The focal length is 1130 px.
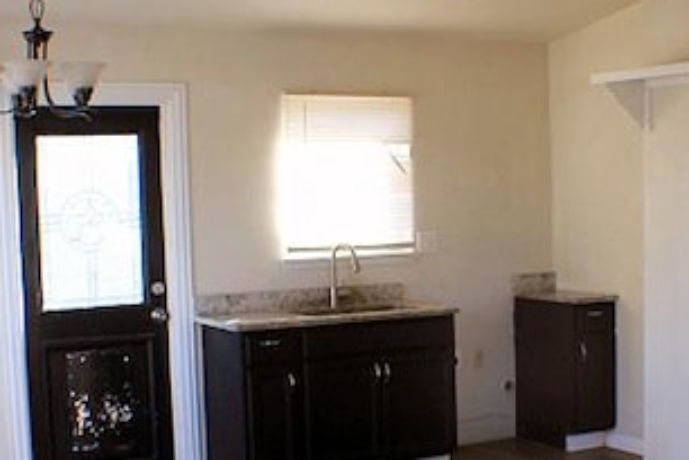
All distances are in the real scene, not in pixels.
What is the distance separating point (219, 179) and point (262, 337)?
0.98 meters

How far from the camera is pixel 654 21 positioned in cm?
507

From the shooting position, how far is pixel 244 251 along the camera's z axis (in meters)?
6.12

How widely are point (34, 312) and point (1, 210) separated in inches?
20.7

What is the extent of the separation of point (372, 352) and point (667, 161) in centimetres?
179

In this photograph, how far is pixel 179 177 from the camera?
234 inches

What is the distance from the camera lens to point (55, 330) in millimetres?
5806

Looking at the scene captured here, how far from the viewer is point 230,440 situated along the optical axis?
5.65 metres

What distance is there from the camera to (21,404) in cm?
570

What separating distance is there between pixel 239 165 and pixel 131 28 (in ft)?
2.87

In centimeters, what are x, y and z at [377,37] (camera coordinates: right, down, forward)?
(19, -107, 639)

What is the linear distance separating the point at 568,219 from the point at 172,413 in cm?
256

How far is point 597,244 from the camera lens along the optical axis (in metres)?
6.40

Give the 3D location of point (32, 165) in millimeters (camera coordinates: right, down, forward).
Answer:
(-1529, -311, 5763)

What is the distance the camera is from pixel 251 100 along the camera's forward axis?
6139mm

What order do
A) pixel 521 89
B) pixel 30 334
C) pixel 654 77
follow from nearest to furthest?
pixel 654 77 → pixel 30 334 → pixel 521 89

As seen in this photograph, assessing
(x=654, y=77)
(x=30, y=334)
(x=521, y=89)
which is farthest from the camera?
(x=521, y=89)

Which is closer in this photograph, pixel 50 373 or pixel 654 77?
pixel 654 77

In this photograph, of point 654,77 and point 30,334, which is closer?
point 654,77

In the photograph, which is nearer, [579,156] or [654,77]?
[654,77]

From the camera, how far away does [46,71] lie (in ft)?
12.9

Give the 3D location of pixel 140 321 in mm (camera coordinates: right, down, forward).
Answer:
(-1048, 475, 5950)

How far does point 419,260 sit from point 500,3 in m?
1.57
